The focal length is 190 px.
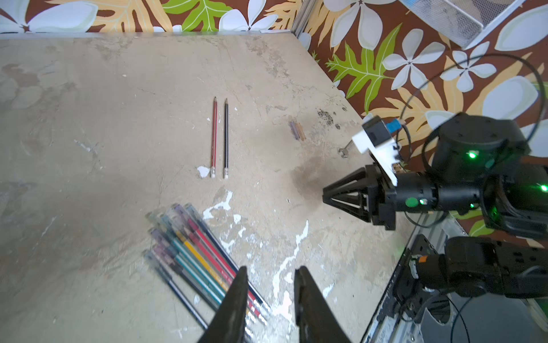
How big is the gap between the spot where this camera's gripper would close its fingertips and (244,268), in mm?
15

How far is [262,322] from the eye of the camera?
0.919 ft

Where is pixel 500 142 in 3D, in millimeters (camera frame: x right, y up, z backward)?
(242, 27, -203)

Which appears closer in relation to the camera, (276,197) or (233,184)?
(233,184)

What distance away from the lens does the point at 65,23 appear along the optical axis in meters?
0.363

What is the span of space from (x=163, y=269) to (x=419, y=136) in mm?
736

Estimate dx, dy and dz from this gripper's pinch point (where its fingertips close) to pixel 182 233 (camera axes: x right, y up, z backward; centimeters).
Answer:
(-13.3, -3.8, -18.9)

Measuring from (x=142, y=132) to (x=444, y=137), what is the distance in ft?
1.443

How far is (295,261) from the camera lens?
1.120ft

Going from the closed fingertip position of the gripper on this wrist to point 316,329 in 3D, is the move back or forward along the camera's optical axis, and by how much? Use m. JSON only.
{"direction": "back", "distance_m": 0.034}

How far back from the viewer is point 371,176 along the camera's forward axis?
0.979 ft

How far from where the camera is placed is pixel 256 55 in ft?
1.838

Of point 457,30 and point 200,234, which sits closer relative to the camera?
point 200,234

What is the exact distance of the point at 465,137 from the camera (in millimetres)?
218

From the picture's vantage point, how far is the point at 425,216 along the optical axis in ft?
1.831

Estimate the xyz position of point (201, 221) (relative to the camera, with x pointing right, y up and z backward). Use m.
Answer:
(-0.111, -0.076, -0.300)

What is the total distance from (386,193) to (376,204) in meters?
0.030

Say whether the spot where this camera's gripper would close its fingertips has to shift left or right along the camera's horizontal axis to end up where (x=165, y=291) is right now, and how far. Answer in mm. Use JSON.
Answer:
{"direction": "left", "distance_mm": 140}

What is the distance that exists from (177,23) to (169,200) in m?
0.438

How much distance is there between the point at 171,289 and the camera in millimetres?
254

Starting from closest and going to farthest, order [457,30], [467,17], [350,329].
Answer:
[350,329], [467,17], [457,30]

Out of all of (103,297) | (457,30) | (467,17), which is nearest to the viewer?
(103,297)

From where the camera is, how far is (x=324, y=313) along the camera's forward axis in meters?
0.066

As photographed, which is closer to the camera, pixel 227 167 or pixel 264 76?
pixel 227 167

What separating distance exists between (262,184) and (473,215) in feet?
2.171

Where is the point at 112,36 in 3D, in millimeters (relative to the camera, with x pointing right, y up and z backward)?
(-325, 253, -389)

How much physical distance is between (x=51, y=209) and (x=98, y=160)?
7.6 centimetres
